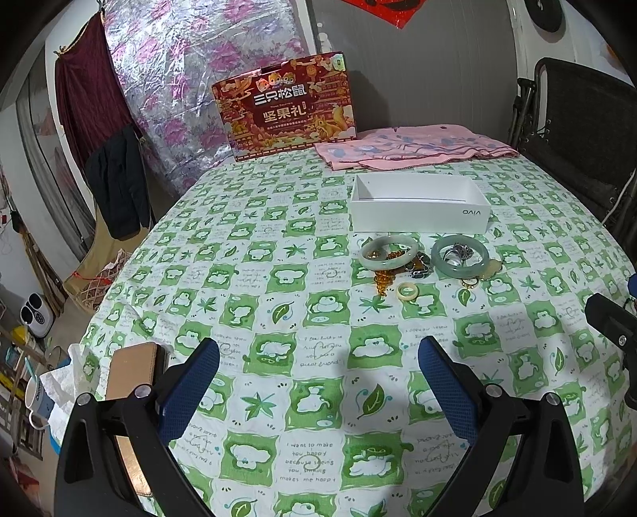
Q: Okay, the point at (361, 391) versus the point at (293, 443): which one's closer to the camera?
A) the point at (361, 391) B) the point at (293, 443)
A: B
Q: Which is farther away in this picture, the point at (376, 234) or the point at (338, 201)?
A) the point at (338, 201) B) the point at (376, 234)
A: A
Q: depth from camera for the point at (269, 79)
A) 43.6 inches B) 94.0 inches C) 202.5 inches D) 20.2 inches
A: D
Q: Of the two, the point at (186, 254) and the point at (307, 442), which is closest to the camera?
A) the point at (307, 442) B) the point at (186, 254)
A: A
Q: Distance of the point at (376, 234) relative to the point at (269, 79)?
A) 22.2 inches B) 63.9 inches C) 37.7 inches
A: A
